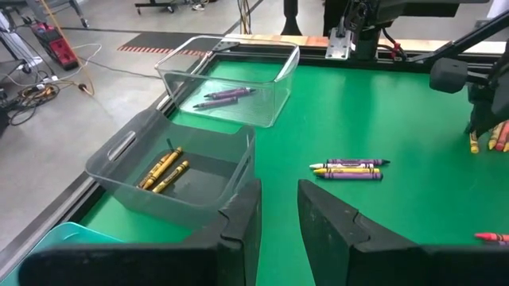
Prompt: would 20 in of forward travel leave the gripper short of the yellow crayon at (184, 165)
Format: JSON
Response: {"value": false}

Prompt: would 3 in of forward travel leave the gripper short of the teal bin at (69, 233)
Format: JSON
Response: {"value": true}

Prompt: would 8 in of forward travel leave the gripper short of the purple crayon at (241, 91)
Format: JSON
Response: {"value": true}

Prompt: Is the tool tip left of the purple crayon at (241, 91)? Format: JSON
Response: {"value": false}

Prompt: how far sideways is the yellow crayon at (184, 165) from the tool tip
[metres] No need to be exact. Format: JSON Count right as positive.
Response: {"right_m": -0.12}

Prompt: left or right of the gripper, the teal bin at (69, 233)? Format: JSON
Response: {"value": "left"}

